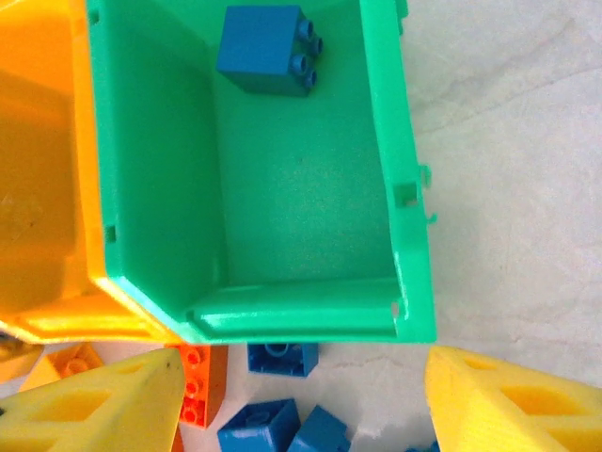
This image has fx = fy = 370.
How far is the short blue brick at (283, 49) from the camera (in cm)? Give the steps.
Actual span ≈ 4.9 cm
Opposite edges: (220, 44), (320, 53)
Span in the image = √((320 - 220)² + (53 - 44)²) = 100 px
Depth = focal length × actual span / span in the image = 370 × 4.9 / 100 = 18.1 cm
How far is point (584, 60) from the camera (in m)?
0.15
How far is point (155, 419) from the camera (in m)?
0.08
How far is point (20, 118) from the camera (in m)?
0.22
